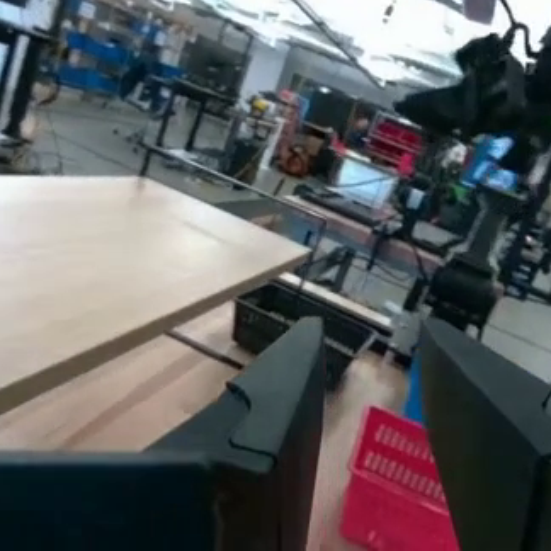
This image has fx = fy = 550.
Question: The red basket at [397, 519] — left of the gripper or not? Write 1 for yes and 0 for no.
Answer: 0

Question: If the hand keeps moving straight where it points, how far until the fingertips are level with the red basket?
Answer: 198 millimetres

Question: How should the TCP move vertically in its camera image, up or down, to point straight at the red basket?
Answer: Down

